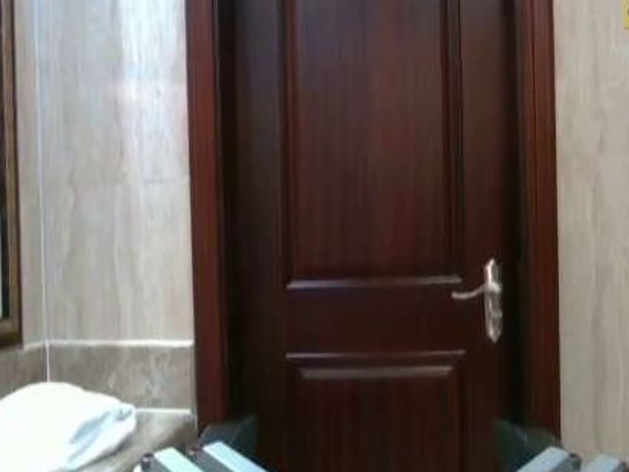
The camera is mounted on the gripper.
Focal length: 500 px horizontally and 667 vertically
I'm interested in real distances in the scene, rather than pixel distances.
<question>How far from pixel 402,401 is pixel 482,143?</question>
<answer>0.52 m</answer>
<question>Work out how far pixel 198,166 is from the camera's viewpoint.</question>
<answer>1.19 m</answer>
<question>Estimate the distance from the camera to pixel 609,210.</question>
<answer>1.07 m</answer>
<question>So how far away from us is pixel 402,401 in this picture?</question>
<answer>1.22 m</answer>
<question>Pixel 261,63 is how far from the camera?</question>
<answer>1.31 m</answer>
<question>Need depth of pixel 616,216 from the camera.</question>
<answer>1.07 m</answer>
